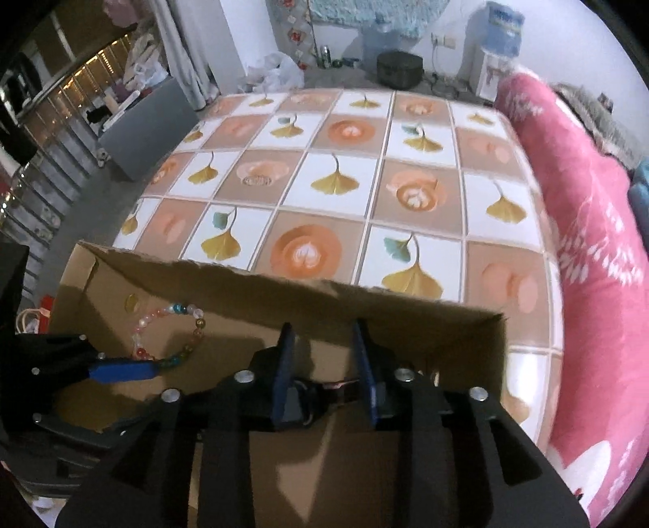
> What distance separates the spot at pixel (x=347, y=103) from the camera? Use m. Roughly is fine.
About 0.34 metres.
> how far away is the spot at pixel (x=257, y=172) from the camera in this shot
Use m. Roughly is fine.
About 0.28 metres.
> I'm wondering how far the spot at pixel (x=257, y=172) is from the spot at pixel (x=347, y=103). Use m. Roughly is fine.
About 0.20 metres.
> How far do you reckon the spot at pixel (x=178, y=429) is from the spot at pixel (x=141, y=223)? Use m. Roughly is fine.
About 0.33 metres.
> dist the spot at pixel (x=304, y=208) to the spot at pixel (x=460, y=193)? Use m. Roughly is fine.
About 0.17 metres.
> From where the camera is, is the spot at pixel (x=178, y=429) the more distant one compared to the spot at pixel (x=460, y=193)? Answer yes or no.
No.
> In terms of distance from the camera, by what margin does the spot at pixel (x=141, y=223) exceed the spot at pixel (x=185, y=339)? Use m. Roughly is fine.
About 0.08 metres.
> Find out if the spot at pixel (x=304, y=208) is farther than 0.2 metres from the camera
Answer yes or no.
Yes.
